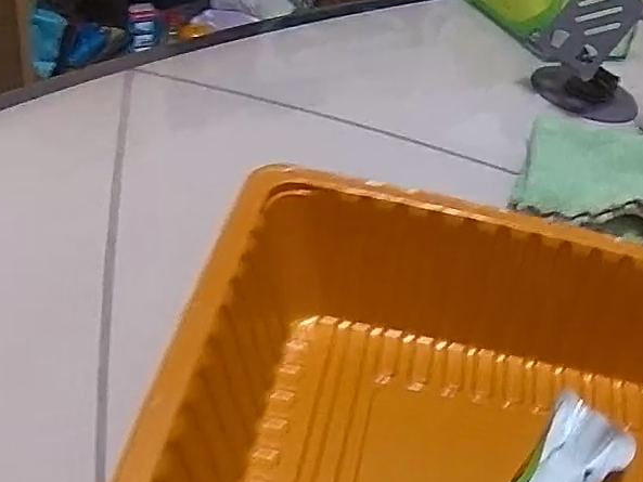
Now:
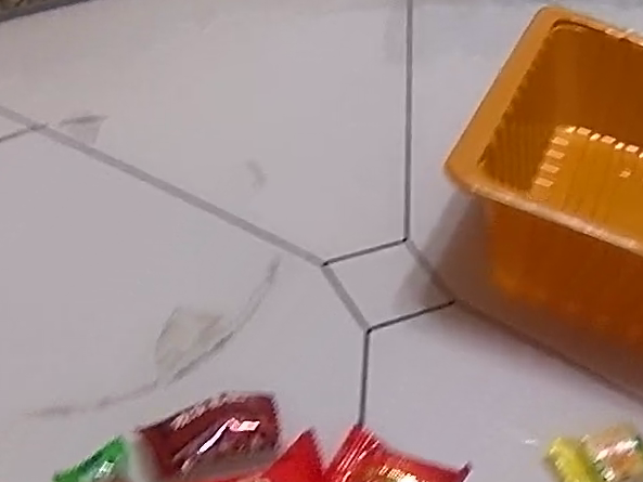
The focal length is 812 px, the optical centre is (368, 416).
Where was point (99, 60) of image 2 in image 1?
out of view
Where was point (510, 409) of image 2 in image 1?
out of view
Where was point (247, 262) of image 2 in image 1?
out of view
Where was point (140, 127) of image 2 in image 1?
out of view
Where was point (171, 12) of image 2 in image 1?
out of view
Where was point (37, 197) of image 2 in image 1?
out of view
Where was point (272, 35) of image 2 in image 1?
out of view
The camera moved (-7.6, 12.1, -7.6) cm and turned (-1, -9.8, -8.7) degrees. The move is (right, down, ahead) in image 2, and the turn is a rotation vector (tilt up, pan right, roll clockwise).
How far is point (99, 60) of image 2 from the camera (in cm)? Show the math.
Same point in image 1: out of view, so can't triangulate
Estimated depth: about 46.4 cm
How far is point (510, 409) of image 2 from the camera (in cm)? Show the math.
Same point in image 1: out of view, so can't triangulate
Estimated depth: about 32.6 cm
